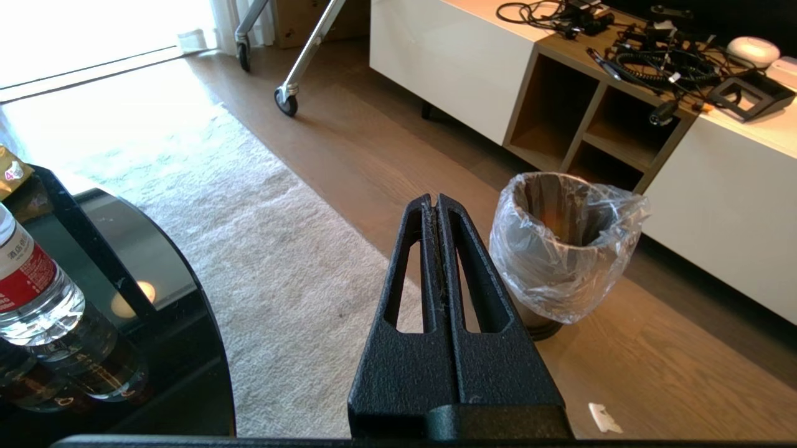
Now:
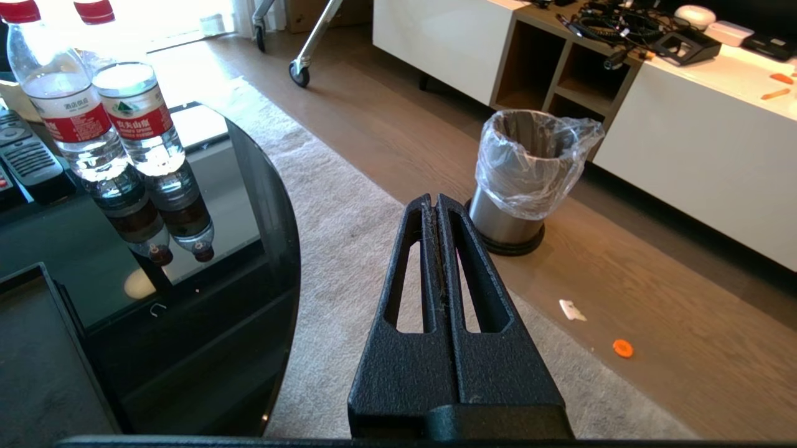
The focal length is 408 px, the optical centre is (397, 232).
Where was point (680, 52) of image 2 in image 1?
[742, 102]
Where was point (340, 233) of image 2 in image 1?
[326, 312]
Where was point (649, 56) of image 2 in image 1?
[705, 108]
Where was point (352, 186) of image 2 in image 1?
[342, 247]
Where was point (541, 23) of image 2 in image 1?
[569, 60]
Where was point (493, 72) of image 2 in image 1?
[508, 110]
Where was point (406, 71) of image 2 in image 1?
[407, 96]
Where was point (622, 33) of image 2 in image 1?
[672, 79]
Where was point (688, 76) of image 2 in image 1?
[754, 135]
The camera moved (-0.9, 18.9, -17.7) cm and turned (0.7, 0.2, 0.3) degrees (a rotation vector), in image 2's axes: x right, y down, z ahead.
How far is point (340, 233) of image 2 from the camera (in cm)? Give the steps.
In image 1: (326, 312)
Lens distortion: small
Corrected for the turn = (326, 312) rotated by (-0.7, -0.2, -0.3) degrees = (325, 318)
Parallax in y = 318 - 233 = 85 px
Pixels from centre = 318 - 232 = 86 px
Depth = (focal length * move down - pixels from centre * move ahead) / parallax = (408 * 18.9 - 86 * (-17.7)) / 85 = (7711.2 - (-1522.2)) / 85 = 9233.4 / 85 = 108.6 cm
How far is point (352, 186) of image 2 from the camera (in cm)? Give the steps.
In image 1: (342, 247)
Lens distortion: small
Corrected for the turn = (342, 247) rotated by (-0.7, -0.2, -0.3) degrees = (341, 252)
Parallax in y = 252 - 186 = 66 px
Pixels from centre = 252 - 232 = 20 px
Depth = (focal length * move down - pixels from centre * move ahead) / parallax = (408 * 18.9 - 20 * (-17.7)) / 66 = (7711.2 - (-354)) / 66 = 8065.2 / 66 = 122.2 cm
